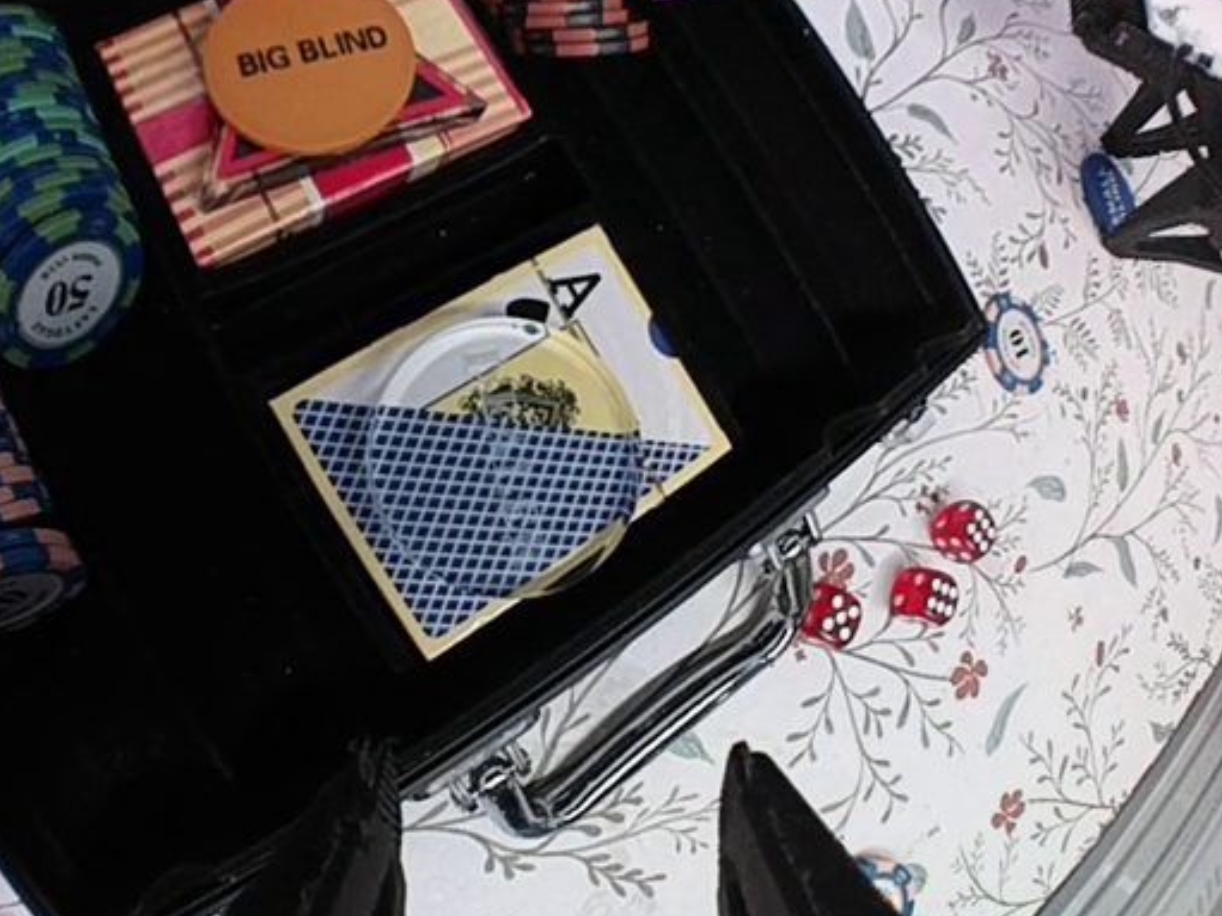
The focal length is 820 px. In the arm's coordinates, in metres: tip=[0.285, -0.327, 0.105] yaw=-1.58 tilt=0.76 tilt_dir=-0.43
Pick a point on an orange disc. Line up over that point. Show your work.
Orange disc: at (309, 53)
Going straight down, the gripper lands at: (444, 705)
Offset right in the picture ≈ -0.037 m
Offset up in the picture ≈ 0.138 m
Picture right, in the arm's axes = (cos(yaw), sin(yaw)) = (cos(-1.58), sin(-1.58)) = (-0.009, -1.000)
Picture up, in the arm's axes = (-sin(yaw), cos(yaw)) = (1.000, -0.009)
Move = offset right · picture right + offset up · picture up = -0.037 · (-0.009, -1.000) + 0.138 · (1.000, -0.009) = (0.138, 0.036) m
New position = tip + move = (0.285, -0.327) + (0.138, 0.036) = (0.423, -0.291) m
Distance to move = √(0.138² + 0.036²) = 0.143 m
Lined up before moving (within 0.02 m)? 0.143 ≥ 0.02, so no
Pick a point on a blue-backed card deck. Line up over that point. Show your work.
Blue-backed card deck: at (575, 292)
Going straight down, the gripper lands at: (444, 705)
Offset right in the picture ≈ 0.031 m
Offset up in the picture ≈ 0.092 m
Picture right, in the arm's axes = (cos(yaw), sin(yaw)) = (cos(-1.58), sin(-1.58)) = (-0.009, -1.000)
Picture up, in the arm's axes = (-sin(yaw), cos(yaw)) = (1.000, -0.009)
Move = offset right · picture right + offset up · picture up = 0.031 · (-0.009, -1.000) + 0.092 · (1.000, -0.009) = (0.092, -0.032) m
New position = tip + move = (0.285, -0.327) + (0.092, -0.032) = (0.377, -0.359) m
Distance to move = √(0.092² + (-0.032)²) = 0.097 m
Lined up before moving (within 0.02 m)? 0.097 ≥ 0.02, so no
